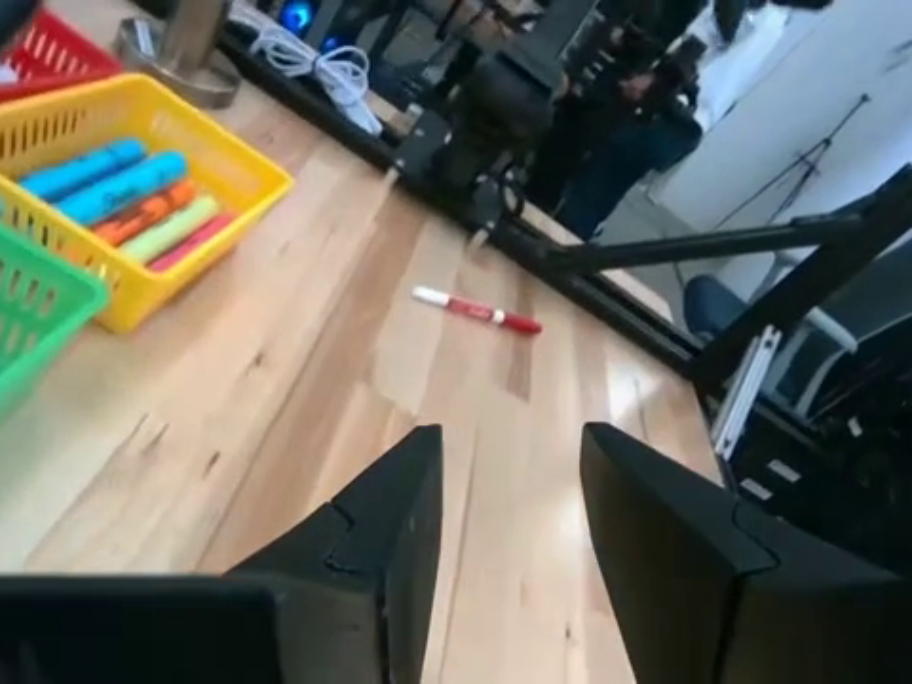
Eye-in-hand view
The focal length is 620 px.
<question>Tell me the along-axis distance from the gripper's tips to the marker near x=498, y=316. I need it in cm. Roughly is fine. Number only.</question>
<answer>42</answer>
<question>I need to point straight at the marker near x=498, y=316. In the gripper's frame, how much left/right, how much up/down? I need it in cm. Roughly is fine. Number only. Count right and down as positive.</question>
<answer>[2, 10]</answer>
